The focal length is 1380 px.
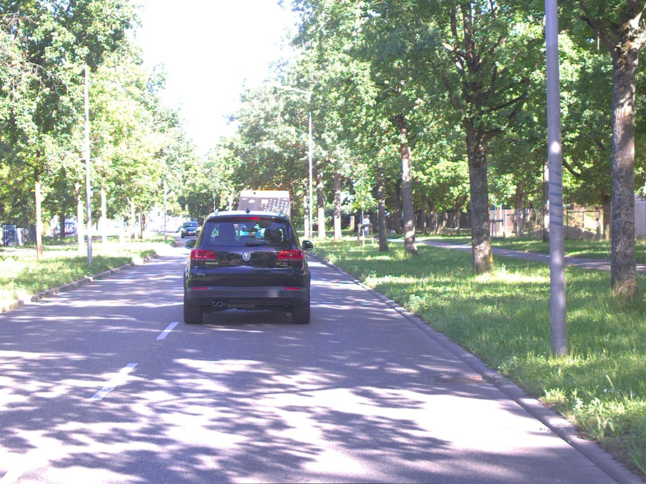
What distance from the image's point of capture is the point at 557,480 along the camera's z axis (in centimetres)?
821

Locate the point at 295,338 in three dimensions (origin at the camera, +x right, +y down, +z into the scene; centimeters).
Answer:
(-35, 124, 1792)

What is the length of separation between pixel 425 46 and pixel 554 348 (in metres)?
14.4

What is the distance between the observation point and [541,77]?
29.1 m

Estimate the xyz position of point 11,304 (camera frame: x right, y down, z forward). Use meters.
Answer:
(-5.77, 1.15, 25.57)

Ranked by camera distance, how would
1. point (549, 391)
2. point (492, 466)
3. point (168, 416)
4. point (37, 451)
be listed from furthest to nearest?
point (549, 391)
point (168, 416)
point (37, 451)
point (492, 466)

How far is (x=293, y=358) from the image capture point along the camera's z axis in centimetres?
1533

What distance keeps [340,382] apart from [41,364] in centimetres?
377

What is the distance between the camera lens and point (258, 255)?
19.0 meters

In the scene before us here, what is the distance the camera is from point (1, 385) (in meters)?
13.3

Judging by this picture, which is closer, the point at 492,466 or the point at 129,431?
the point at 492,466

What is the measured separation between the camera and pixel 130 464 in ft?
28.7

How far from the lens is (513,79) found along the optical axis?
30.6 metres

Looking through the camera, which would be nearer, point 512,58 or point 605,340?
point 605,340

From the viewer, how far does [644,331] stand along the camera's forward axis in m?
15.9

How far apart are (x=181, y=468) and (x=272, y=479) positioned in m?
0.71

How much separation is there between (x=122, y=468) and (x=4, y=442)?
149 cm

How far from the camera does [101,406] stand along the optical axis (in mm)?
11496

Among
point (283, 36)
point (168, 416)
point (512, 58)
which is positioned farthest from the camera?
point (283, 36)

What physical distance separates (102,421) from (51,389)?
241cm

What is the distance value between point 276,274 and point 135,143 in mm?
43281

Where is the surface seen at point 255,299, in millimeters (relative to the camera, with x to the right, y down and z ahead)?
(-918, 780, 18947)

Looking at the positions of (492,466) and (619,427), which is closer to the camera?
(492,466)
